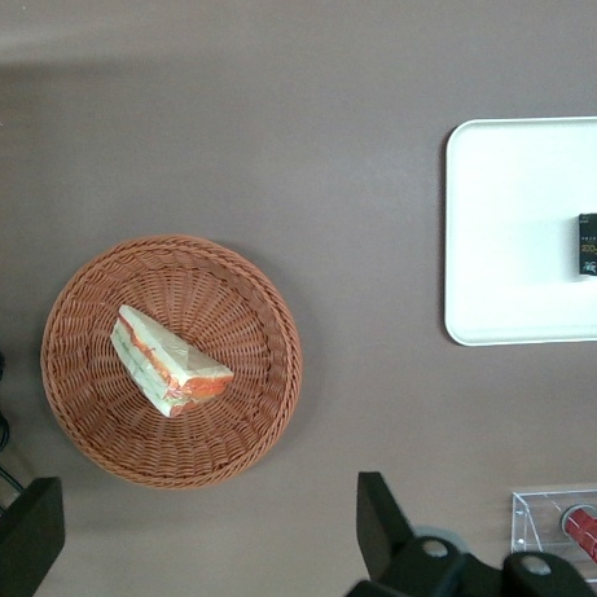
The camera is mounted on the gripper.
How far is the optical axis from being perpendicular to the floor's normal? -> 83°
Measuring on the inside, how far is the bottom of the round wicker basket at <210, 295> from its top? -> 5.1 centimeters
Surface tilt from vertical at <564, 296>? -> 89°
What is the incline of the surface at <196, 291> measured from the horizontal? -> 7°
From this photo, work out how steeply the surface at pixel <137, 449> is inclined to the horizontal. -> 48°
